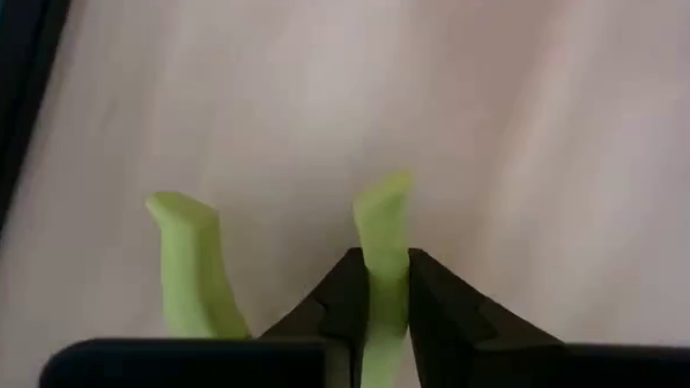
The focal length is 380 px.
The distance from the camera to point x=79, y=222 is 5 inches.
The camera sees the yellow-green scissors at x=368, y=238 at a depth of 4 inches.
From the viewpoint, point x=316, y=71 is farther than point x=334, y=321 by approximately 2 inches.
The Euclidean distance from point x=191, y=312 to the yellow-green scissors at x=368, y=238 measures 2 inches.
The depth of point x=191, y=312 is 5 inches.
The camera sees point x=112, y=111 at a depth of 5 inches.
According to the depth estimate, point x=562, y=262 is 5 inches from the camera.
